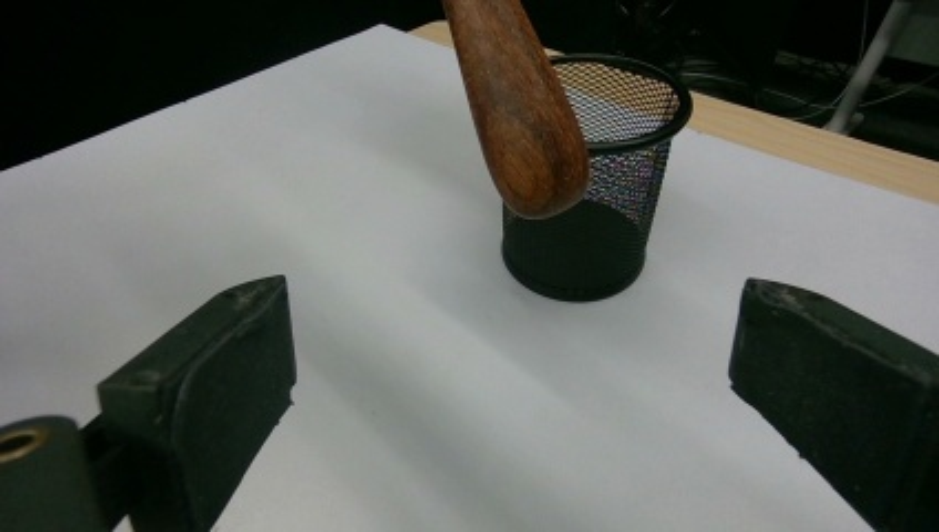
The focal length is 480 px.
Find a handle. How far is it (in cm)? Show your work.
Position in the image: (530, 136)
Opposite edges: (473, 116), (561, 87)
Apparent size = sqrt((561 - 473)**2 + (116 - 87)**2) = 93 px
Physical size ~ 2.7 cm
Distance = focal length * physical size / apparent size = 480 * 2.7 / 93 = 13.9 cm
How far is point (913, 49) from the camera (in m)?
1.21
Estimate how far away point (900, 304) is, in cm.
24.3
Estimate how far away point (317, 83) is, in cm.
47.4
